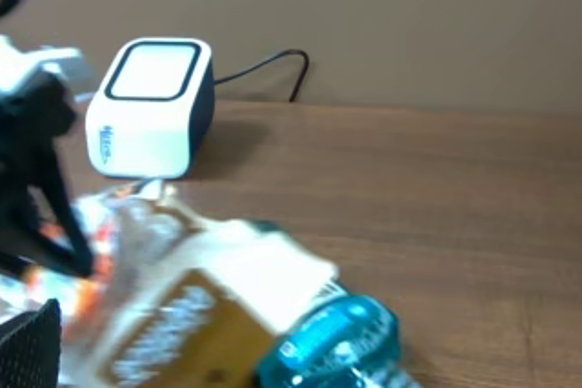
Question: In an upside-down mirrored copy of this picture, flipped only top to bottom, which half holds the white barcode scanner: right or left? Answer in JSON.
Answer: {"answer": "left"}

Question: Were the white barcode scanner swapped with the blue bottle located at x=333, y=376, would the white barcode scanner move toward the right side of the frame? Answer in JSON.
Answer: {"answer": "yes"}

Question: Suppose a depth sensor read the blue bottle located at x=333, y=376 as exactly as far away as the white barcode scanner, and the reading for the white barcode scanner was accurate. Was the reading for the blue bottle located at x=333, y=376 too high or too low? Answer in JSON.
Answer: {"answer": "too high"}

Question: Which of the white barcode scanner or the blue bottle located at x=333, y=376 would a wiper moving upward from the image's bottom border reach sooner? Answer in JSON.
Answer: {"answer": "the blue bottle"}

